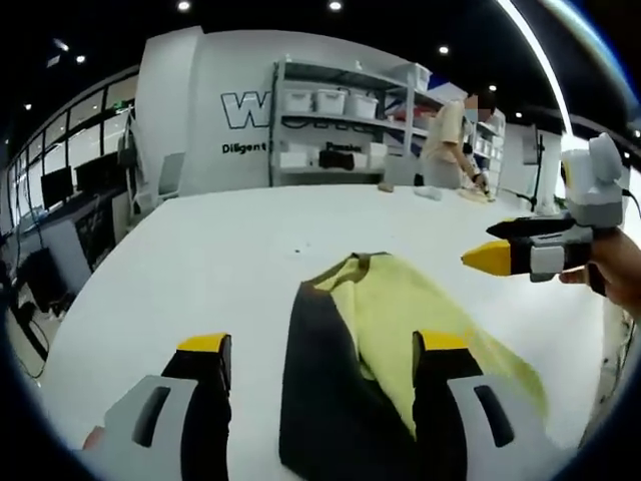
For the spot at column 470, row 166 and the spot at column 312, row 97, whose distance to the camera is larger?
the spot at column 312, row 97
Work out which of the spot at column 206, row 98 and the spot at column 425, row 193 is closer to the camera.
the spot at column 425, row 193
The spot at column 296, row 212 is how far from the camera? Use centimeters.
60.4 cm
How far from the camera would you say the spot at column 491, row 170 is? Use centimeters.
327.5 cm
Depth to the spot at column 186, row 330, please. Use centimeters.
20.4 cm
